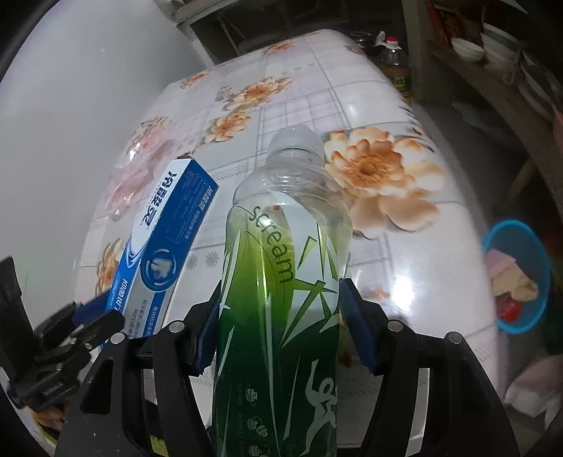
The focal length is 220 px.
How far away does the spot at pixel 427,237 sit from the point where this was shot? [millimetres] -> Along the camera's viewing axis, the spot at pixel 427,237 is 124 millimetres out.
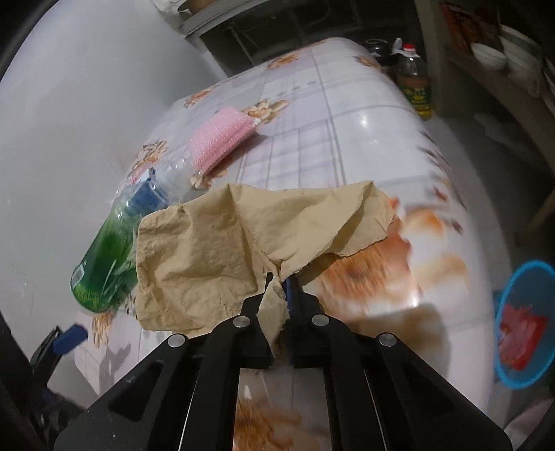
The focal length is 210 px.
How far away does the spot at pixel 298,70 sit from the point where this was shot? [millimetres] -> Along the camera's viewing axis, the spot at pixel 298,70 is 299 millimetres out.
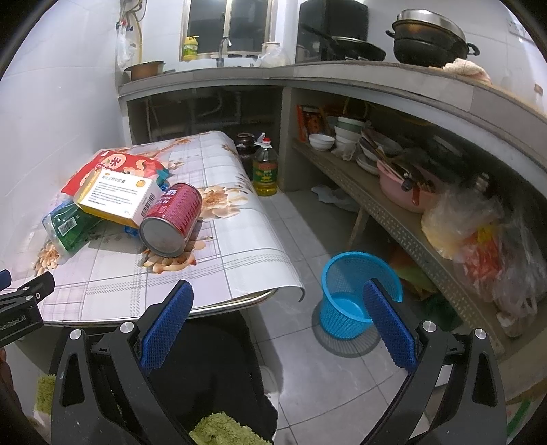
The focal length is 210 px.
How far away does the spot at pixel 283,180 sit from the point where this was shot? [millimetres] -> Along the camera's viewing axis, the spot at pixel 283,180 is 1258 millimetres out.
